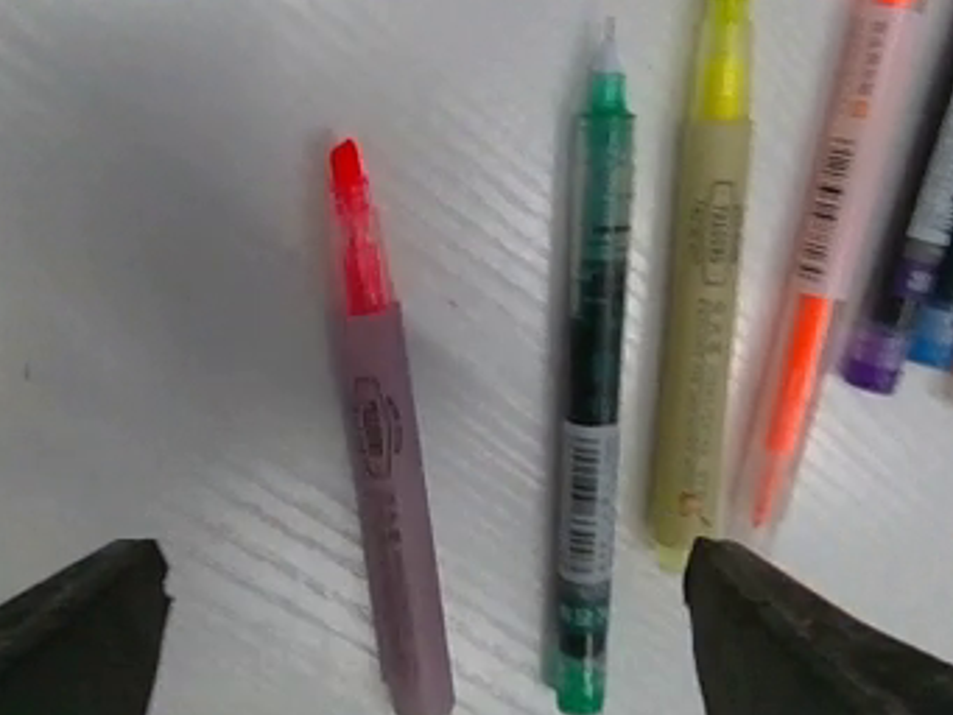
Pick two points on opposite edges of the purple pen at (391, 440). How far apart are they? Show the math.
Physical size ≈ 1.2 cm
Endpoints: (349, 447), (418, 437)
Size in the image = sqrt((418 - 349)^2 + (447 - 437)^2) = 70 px
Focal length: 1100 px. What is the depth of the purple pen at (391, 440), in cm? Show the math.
Distance = focal length * physical size / size in the image = 1100 * 1.2 / 70 = 18.9 cm
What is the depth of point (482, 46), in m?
0.167
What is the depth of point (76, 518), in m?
0.176
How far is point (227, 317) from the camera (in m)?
0.171
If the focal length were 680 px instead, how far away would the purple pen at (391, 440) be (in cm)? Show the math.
Distance = focal length * physical size / size in the image = 680 * 1.2 / 70 = 11.7 cm
